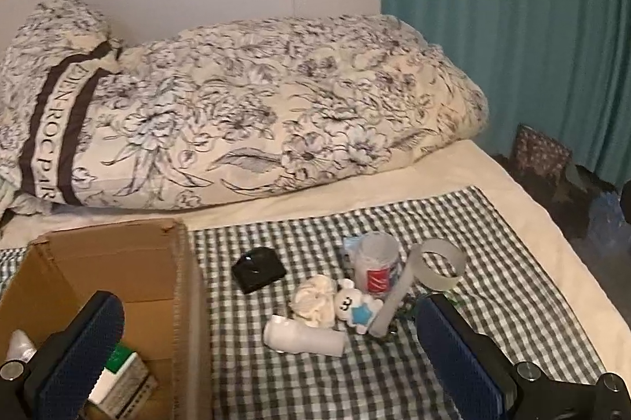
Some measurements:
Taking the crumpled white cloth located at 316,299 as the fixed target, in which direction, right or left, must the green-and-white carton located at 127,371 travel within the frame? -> right
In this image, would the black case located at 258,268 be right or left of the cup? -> left
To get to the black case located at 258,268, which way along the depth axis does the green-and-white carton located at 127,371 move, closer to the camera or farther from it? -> farther
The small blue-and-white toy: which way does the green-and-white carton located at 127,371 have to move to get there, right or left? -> right
